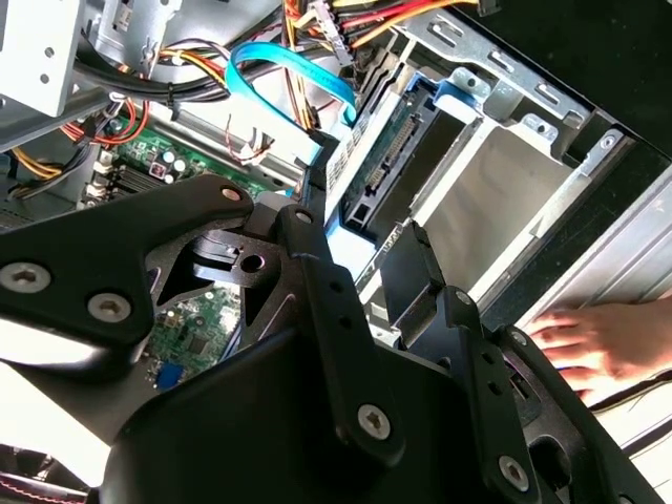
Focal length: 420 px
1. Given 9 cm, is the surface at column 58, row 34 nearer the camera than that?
nope
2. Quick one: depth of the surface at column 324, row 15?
13 cm
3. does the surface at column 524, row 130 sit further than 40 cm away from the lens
nope
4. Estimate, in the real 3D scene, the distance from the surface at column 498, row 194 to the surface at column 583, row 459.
18 cm
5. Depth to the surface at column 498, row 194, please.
25 cm
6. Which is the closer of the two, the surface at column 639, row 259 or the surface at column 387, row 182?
the surface at column 387, row 182
